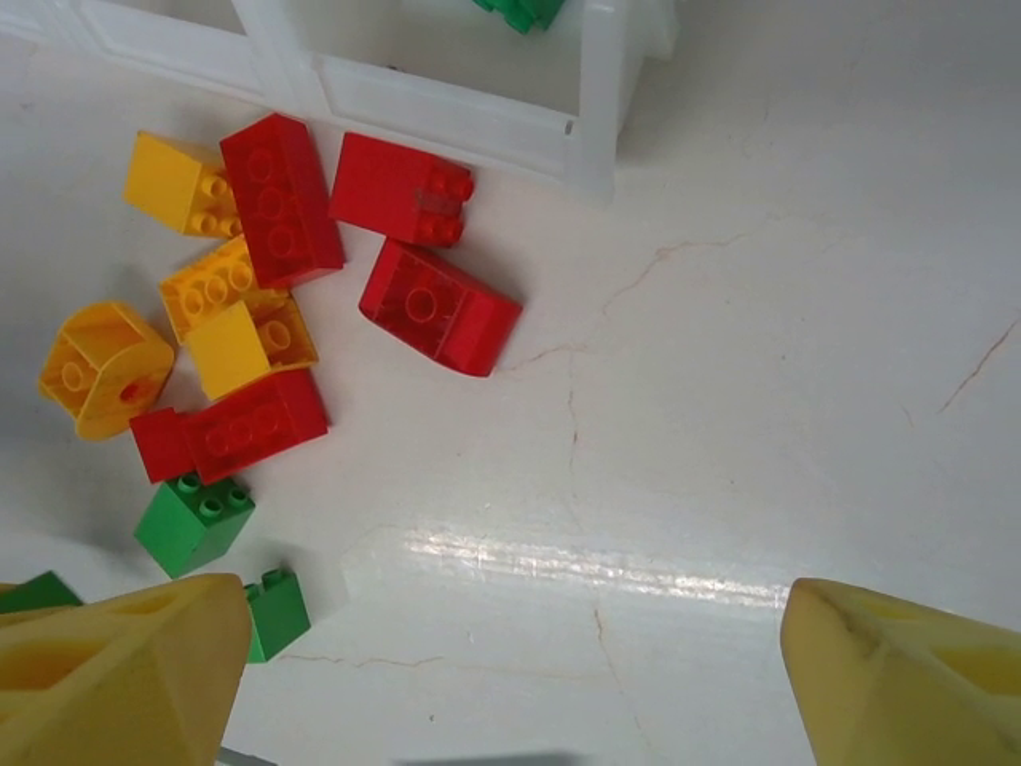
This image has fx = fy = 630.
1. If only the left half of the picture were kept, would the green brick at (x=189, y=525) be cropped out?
no
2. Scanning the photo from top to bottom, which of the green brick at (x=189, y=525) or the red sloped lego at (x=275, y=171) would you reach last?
the green brick
